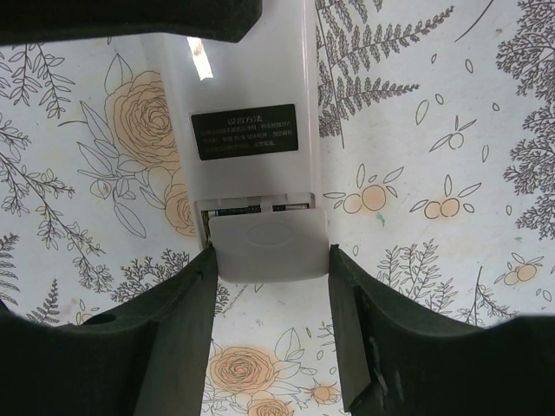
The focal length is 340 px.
Which is closest to the camera between the spot at pixel (82, 207) and the spot at pixel (176, 110)? -> spot at pixel (176, 110)
Which is closest to the camera between the spot at pixel (361, 248) and the spot at pixel (489, 56)? -> spot at pixel (489, 56)
Which is closest to the camera between the spot at pixel (482, 94) and the spot at pixel (383, 254)? -> spot at pixel (482, 94)
How far is the spot at pixel (383, 254) to the spot at pixel (82, 207), in centimetres? No need to be exact. Number only. -> 14
